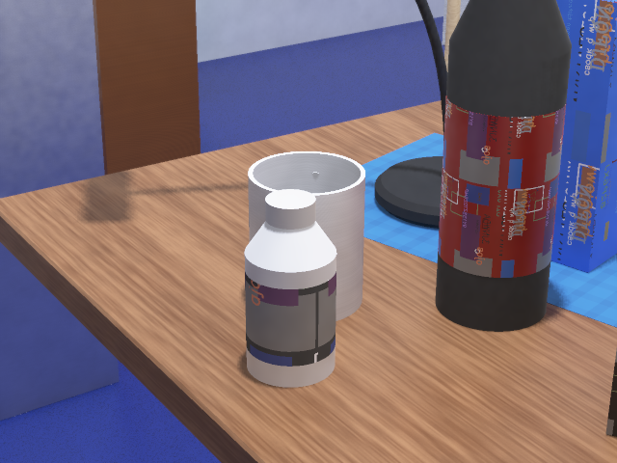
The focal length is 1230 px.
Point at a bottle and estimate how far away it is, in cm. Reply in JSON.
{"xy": [290, 294], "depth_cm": 72.5}
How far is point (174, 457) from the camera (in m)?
2.262
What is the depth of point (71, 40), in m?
2.171
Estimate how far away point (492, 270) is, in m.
0.797
